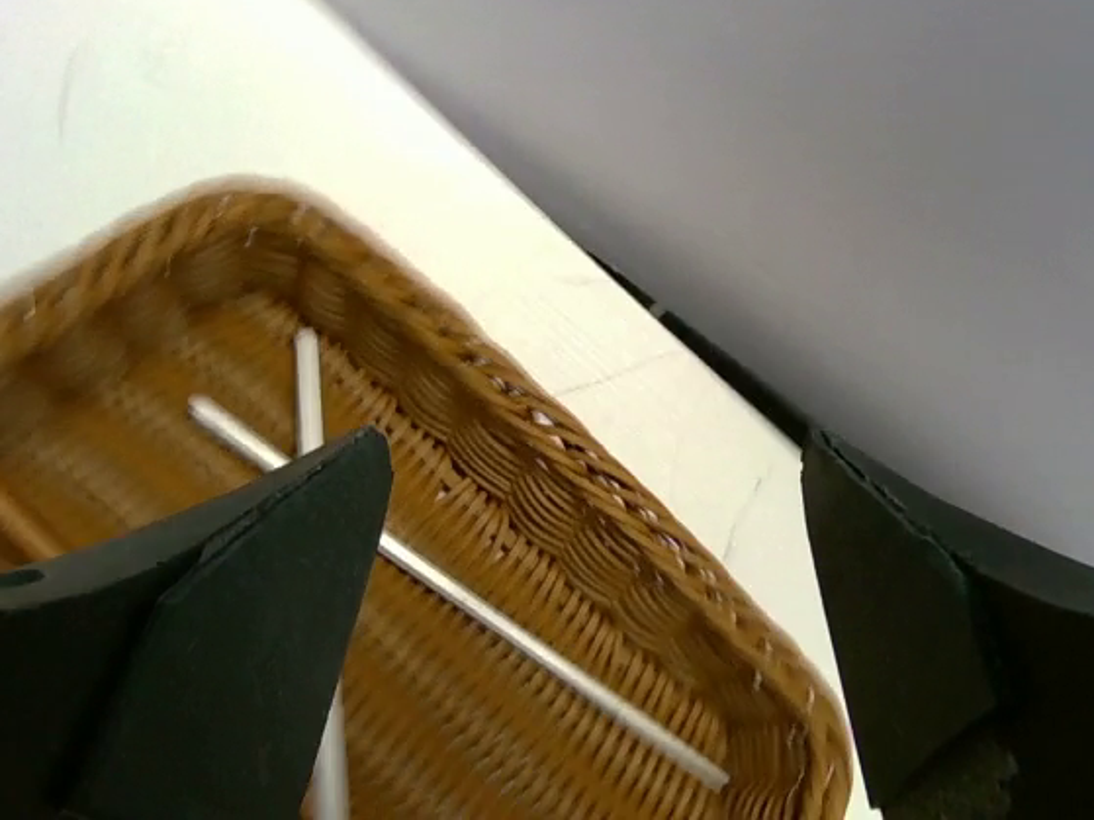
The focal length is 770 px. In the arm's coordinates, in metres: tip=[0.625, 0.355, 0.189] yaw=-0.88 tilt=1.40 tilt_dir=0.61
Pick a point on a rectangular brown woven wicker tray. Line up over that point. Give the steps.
Rectangular brown woven wicker tray: at (188, 306)
Where the gripper would land: (425, 591)
Error right in the image ≈ -0.095 m
Error up in the image ≈ 0.078 m
Image right, in the arm's axes = (cos(yaw), sin(yaw)) = (cos(-0.88), sin(-0.88)) = (0.637, -0.771)
Image up, in the arm's axes = (-sin(yaw), cos(yaw)) = (0.771, 0.637)
Move = error right × image right + error up × image up = -0.095 × (0.637, -0.771) + 0.078 × (0.771, 0.637) = (0.000, 0.123) m
Target = tip + move = (0.625, 0.355) + (0.000, 0.123) = (0.625, 0.478) m
Length of the move = √(0.000² + 0.123²) = 0.123 m
Lined up to begin with (within 0.02 m)? 0.123 ≥ 0.02, so no
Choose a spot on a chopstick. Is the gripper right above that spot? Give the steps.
Chopstick: at (224, 427)
Where the gripper would land: (425, 591)
Error right in the image ≈ -0.076 m
Error up in the image ≈ 0.047 m
Image right, in the arm's axes = (cos(yaw), sin(yaw)) = (cos(-0.88), sin(-0.88)) = (0.637, -0.771)
Image up, in the arm's axes = (-sin(yaw), cos(yaw)) = (0.771, 0.637)
Move = error right × image right + error up × image up = -0.076 × (0.637, -0.771) + 0.047 × (0.771, 0.637) = (-0.012, 0.089) m
Target = tip + move = (0.625, 0.355) + (-0.012, 0.089) = (0.613, 0.444) m
Length of the move = √((-0.012)² + 0.089²) = 0.090 m
Lined up (within 0.02 m)? 0.090 ≥ 0.02, so no
